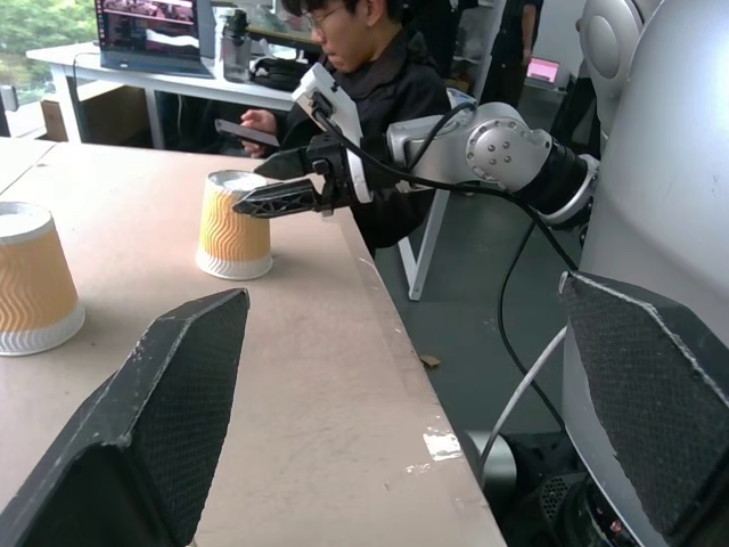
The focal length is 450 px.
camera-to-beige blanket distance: Not in view
measured depth of the surface at 127,226: 468 millimetres
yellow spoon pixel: No yellow spoon in this image
foreground pick, the surface at 99,68 vs the surface at 676,280: The surface at 676,280
the seated person depth (from camera): 907 millimetres
